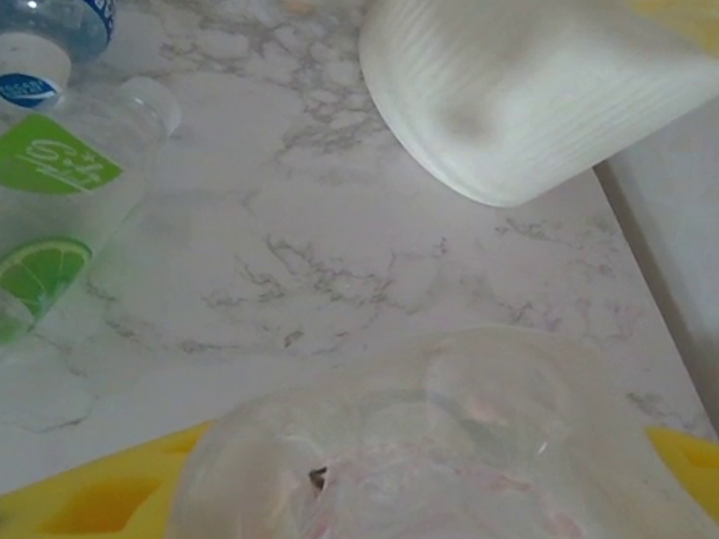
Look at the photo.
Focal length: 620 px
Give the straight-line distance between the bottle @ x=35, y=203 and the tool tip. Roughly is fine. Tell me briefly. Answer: Straight-line range from the fingertips to the bottle @ x=35, y=203: 22 centimeters.
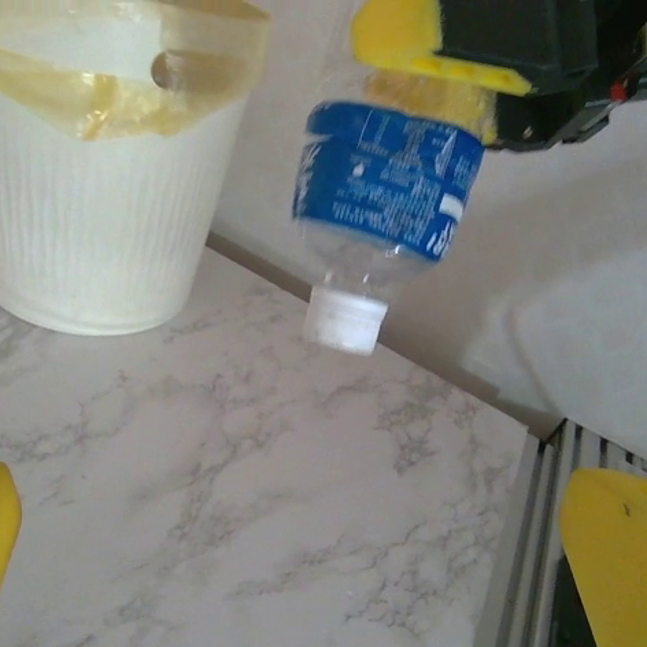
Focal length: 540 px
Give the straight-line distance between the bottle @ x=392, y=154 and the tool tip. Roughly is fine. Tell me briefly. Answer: Straight-line range from the fingertips to the bottle @ x=392, y=154: 13 centimeters.
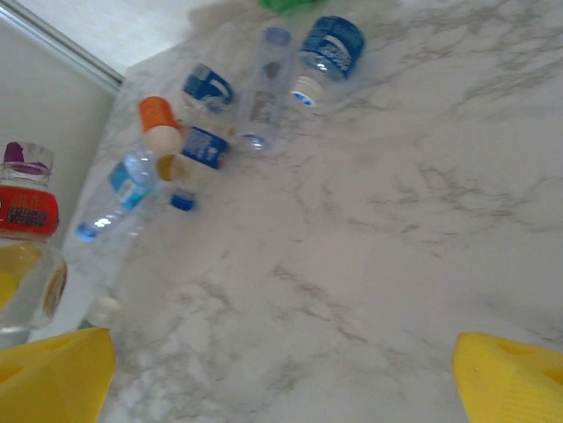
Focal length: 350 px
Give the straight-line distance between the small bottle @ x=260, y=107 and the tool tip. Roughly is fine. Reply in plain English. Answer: Straight-line range from the fingertips to the small bottle @ x=260, y=107: 36 centimeters.
